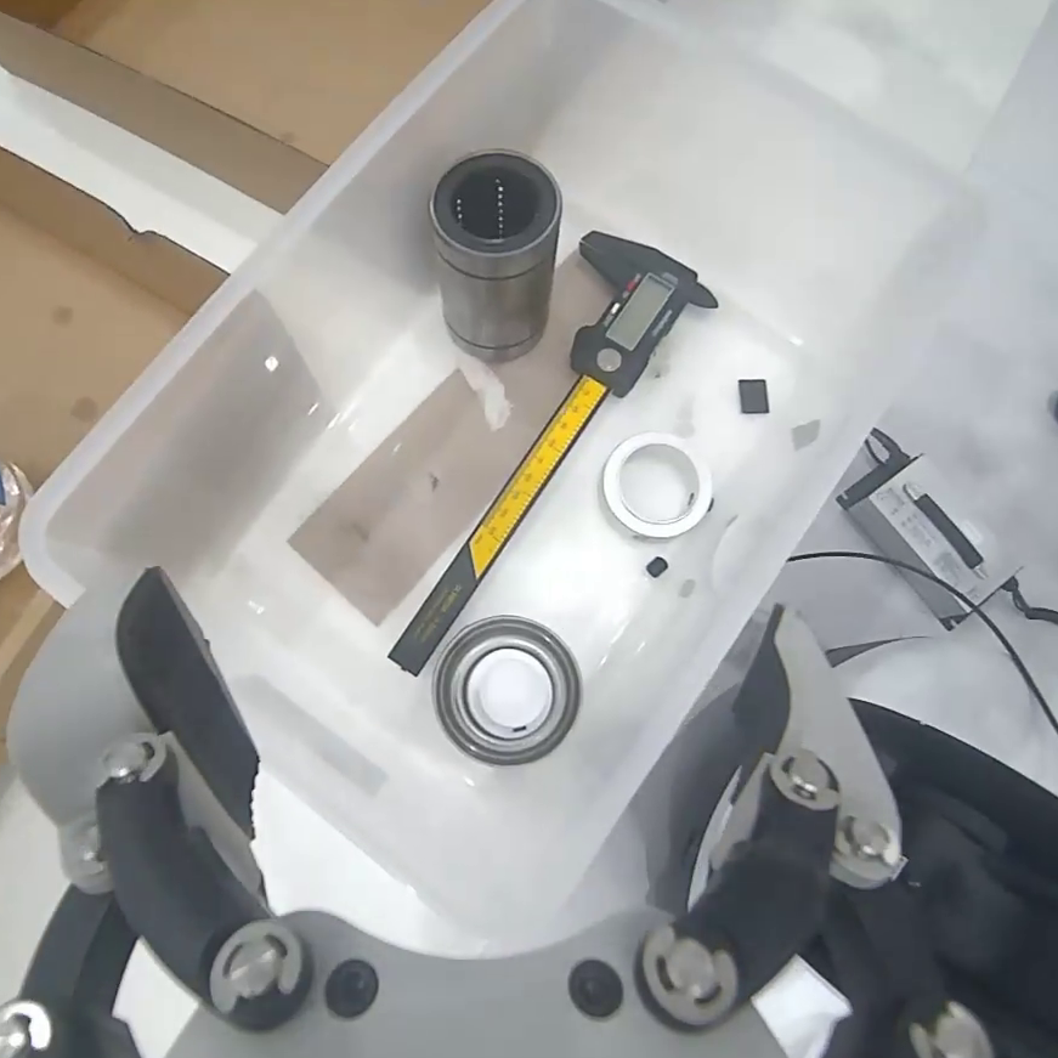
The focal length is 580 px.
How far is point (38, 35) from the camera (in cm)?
26.2
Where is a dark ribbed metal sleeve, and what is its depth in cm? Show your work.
Position in the image: (496, 256)
Opposite edges: (437, 256), (555, 256)
Apparent size = 555 - 437 = 118 px
Actual size ~ 4.6 cm
Depth = focal length * actual size / apparent size = 580 * 4.6 / 118 = 22.6 cm
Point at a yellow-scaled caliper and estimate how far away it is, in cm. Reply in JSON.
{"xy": [558, 445], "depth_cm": 26.8}
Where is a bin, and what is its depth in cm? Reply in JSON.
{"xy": [752, 81], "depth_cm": 20.2}
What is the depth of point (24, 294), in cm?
29.8
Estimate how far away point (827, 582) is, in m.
0.972
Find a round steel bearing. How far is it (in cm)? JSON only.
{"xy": [504, 688], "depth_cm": 25.1}
